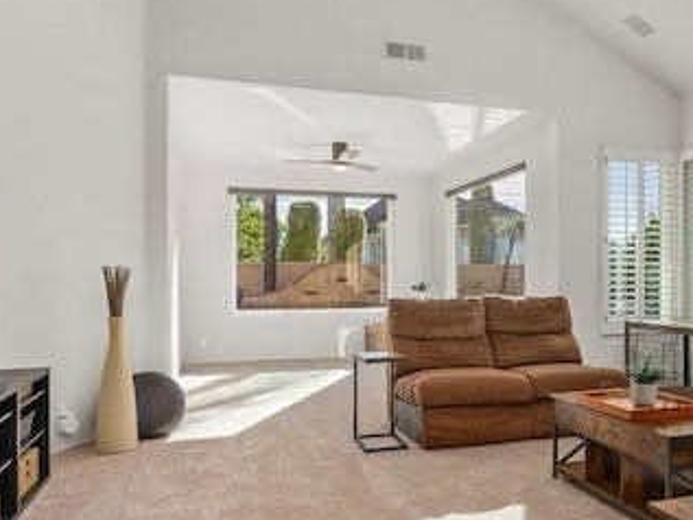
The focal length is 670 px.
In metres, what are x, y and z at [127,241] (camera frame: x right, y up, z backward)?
(-1.51, 0.13, -4.97)

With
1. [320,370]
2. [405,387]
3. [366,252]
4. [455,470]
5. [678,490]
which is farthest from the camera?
[366,252]

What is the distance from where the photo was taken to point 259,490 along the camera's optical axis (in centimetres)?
342

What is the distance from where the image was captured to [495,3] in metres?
5.74

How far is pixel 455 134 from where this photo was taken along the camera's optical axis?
687 centimetres

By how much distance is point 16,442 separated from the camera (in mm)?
3174

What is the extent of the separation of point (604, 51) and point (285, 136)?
3256mm

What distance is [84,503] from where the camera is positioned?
3.37 meters

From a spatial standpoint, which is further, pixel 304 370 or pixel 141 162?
pixel 304 370

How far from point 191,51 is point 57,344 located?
232 centimetres

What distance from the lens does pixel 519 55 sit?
5.79 m

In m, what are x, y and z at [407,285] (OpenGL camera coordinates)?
(0.89, -0.36, -9.26)

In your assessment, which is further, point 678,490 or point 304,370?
point 304,370

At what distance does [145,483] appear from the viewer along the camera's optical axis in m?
3.64

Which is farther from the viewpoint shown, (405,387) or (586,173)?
(586,173)

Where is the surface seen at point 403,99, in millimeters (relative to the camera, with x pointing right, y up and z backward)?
(500, 1339, -5579)

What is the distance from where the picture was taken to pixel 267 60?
5316 millimetres

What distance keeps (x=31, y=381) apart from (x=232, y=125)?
3.76 m

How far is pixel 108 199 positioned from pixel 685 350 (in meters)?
4.40

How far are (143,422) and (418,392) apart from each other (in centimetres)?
185

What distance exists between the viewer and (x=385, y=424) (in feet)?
15.8

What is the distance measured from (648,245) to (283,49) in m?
3.69

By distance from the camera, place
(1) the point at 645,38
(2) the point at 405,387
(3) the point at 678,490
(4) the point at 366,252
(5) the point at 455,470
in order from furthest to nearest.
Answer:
(4) the point at 366,252
(1) the point at 645,38
(2) the point at 405,387
(5) the point at 455,470
(3) the point at 678,490
